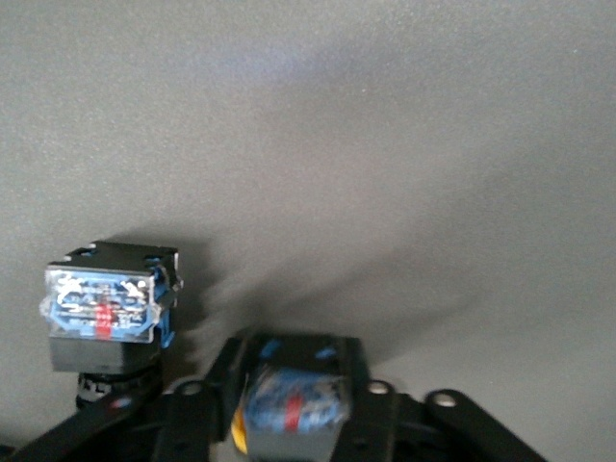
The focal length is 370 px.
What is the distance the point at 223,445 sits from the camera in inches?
6.80

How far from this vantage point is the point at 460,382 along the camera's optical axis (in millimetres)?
171

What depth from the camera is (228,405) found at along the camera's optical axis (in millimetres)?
130

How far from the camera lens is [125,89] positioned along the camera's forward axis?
4.97 inches

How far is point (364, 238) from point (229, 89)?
74 millimetres

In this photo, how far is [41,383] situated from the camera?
0.518 feet

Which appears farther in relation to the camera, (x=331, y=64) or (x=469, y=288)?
(x=469, y=288)

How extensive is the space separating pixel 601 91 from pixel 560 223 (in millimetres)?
51

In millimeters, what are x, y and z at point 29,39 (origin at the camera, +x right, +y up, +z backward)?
(-91, 63, -120)

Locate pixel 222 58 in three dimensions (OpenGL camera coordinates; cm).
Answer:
(-3.0, 5.9, -12.6)

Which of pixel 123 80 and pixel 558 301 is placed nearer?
pixel 123 80

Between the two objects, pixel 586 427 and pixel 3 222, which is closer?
pixel 3 222

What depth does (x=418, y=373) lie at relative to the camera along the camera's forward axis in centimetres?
16.9

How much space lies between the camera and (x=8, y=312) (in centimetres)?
14.8

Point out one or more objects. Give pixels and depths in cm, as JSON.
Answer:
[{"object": "yellow-capped switch", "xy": [288, 409], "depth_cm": 13.1}, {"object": "twin", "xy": [101, 309], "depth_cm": 12.1}]

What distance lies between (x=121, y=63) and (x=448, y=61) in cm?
11.2

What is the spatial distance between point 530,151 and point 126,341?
16.2 cm

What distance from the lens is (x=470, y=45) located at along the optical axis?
0.424 ft
